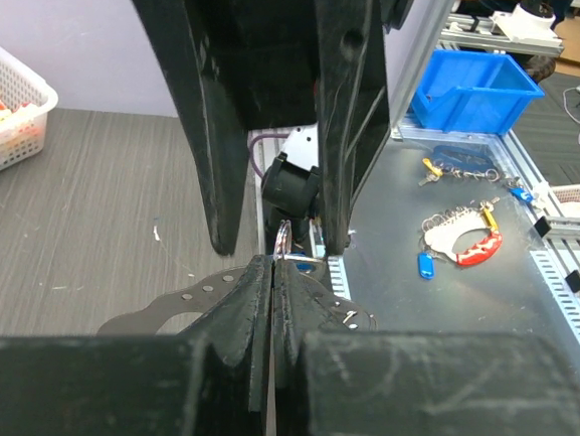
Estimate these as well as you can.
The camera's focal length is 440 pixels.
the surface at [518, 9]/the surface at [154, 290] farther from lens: the surface at [518, 9]
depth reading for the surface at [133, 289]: 22.7 inches
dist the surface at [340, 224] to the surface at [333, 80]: 2.1 inches
